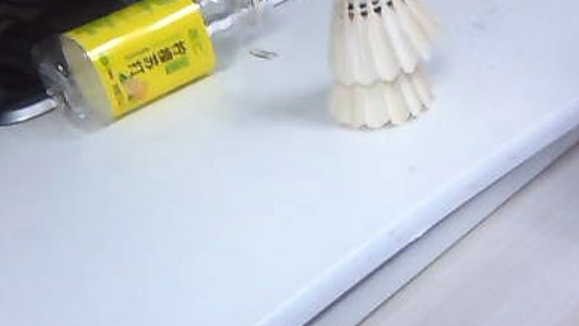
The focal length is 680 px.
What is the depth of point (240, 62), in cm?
50.2
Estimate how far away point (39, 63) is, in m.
0.448
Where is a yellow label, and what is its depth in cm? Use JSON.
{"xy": [148, 48], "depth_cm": 44.5}
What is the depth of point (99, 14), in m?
0.555
